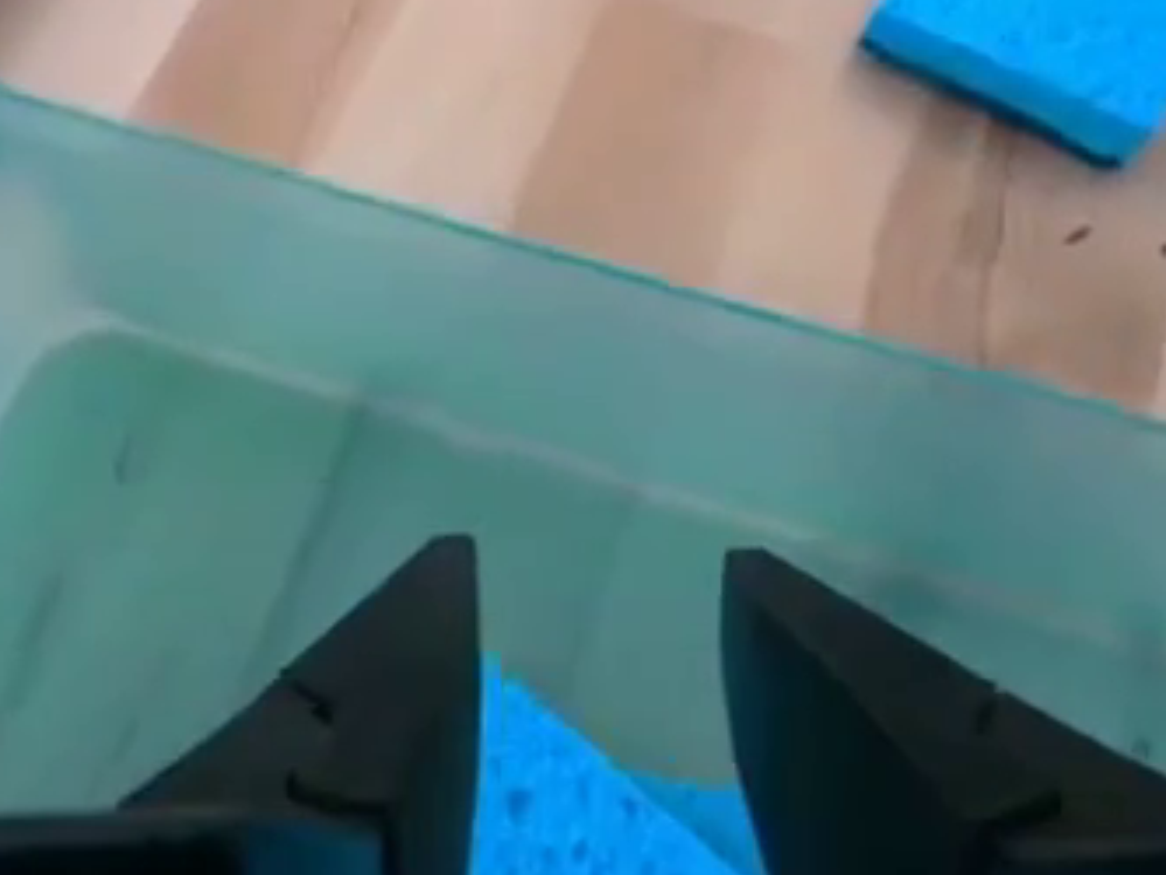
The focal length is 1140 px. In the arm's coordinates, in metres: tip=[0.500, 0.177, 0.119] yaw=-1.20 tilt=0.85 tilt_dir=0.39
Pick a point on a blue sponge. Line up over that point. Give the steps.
Blue sponge: at (586, 848)
Spot straight below the gripper: (585, 763)
Error right in the picture ≈ -0.001 m
Error up in the picture ≈ -0.013 m
Picture right, in the arm's axes = (cos(yaw), sin(yaw)) = (cos(-1.20), sin(-1.20)) = (0.362, -0.932)
Picture up, in the arm's axes = (-sin(yaw), cos(yaw)) = (0.932, 0.362)
Move = error right × picture right + error up × picture up = -0.001 × (0.362, -0.932) + (-0.013) × (0.932, 0.362) = (-0.012, -0.004) m
Target = tip + move = (0.500, 0.177) + (-0.012, -0.004) = (0.488, 0.173) m
Distance to move = √((-0.012)² + (-0.004)²) = 0.013 m
Lined up before the move (within 0.02 m)? 0.013 < 0.02, so yes
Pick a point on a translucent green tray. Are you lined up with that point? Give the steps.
Translucent green tray: at (257, 456)
Spot straight below the gripper: (585, 763)
Error right in the picture ≈ -0.059 m
Error up in the picture ≈ 0.055 m
Picture right, in the arm's axes = (cos(yaw), sin(yaw)) = (cos(-1.20), sin(-1.20)) = (0.362, -0.932)
Picture up, in the arm's axes = (-sin(yaw), cos(yaw)) = (0.932, 0.362)
Move = error right × picture right + error up × picture up = -0.059 × (0.362, -0.932) + 0.055 × (0.932, 0.362) = (0.030, 0.075) m
Target = tip + move = (0.500, 0.177) + (0.030, 0.075) = (0.530, 0.252) m
Distance to move = √(0.030² + 0.075²) = 0.081 m
Lined up (within 0.02 m)? 0.081 ≥ 0.02, so no
